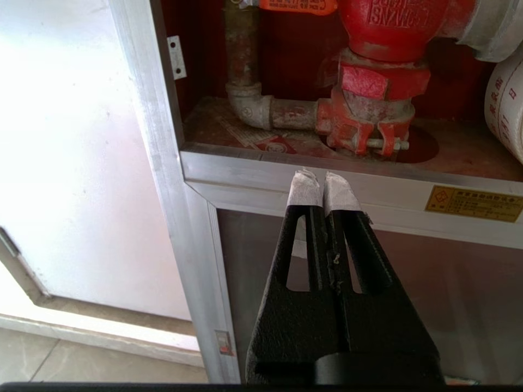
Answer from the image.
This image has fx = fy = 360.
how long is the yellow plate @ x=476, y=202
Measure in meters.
~0.091 meters
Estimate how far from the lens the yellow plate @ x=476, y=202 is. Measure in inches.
~13.8 inches
